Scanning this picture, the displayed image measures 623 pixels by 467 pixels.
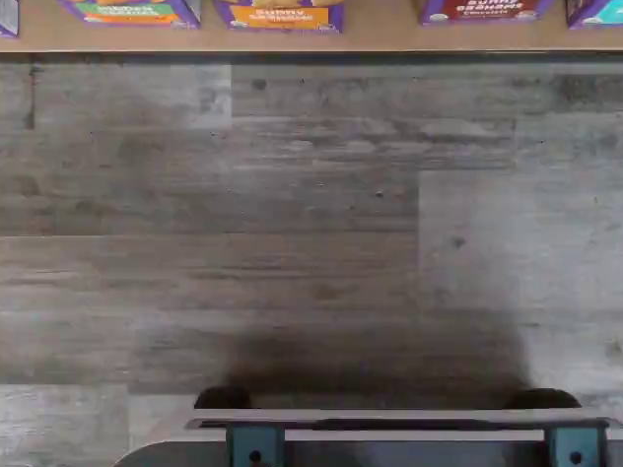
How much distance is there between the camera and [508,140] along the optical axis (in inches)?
30.78

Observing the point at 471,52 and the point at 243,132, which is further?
the point at 243,132

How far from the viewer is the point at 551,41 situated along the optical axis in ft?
2.338

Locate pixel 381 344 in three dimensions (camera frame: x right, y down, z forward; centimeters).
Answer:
(9.4, 14.7, 78.6)

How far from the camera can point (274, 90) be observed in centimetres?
79.5

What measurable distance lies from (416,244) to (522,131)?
0.665 ft

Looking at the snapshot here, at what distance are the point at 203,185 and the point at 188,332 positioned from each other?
19.7cm

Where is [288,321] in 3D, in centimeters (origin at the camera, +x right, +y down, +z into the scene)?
(-3.1, 11.8, 79.1)

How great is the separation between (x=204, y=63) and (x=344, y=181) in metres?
0.243

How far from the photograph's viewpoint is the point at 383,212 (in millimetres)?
787

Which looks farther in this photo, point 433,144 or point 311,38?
point 433,144

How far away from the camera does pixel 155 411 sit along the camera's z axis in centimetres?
79.6

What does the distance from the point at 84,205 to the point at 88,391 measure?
0.249 m

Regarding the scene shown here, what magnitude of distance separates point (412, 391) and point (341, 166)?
1.030 feet

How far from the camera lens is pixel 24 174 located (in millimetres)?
807

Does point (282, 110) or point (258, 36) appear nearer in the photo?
point (258, 36)

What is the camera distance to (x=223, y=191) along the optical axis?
0.796m

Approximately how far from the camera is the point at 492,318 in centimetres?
78.0

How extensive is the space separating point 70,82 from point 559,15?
62.4 centimetres

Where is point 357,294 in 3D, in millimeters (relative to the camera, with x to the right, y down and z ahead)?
(61, 81, 788)

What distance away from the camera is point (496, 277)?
0.780 m
